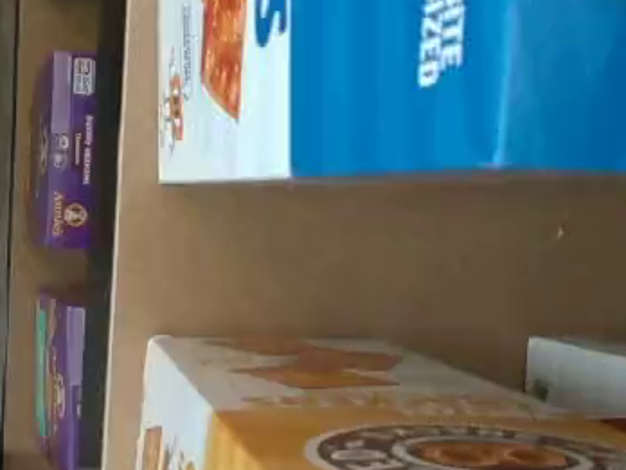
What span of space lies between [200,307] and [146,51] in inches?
3.07

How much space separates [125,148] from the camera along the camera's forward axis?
322 millimetres

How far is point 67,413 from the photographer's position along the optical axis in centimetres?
77.6

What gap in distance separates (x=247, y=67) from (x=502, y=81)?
0.107 m

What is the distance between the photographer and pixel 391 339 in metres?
0.347

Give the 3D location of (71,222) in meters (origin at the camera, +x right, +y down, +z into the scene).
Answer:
(-0.172, -0.009, 0.761)

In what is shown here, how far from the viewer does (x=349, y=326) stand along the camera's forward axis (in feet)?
1.124

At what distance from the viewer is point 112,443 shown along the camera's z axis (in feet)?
1.058

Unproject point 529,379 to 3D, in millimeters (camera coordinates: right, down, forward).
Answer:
(71, 47, 361)

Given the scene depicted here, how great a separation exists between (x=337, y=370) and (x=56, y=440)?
1.956 feet

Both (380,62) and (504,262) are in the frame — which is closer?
(380,62)

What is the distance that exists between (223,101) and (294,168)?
5.3 cm

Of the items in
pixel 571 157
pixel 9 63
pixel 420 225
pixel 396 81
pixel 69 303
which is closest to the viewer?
pixel 571 157

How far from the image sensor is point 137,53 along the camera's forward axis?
0.323m

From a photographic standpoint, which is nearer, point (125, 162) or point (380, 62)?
point (380, 62)

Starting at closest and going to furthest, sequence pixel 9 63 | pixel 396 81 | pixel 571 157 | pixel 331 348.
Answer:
1. pixel 571 157
2. pixel 396 81
3. pixel 331 348
4. pixel 9 63

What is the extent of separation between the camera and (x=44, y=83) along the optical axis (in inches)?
32.28

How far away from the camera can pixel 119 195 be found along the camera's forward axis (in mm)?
322

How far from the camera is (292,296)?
0.336m

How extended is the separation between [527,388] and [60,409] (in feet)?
1.701

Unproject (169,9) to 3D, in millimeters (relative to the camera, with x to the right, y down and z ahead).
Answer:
(-39, -62, 300)

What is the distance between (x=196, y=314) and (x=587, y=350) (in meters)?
0.117

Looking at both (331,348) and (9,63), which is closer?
(331,348)
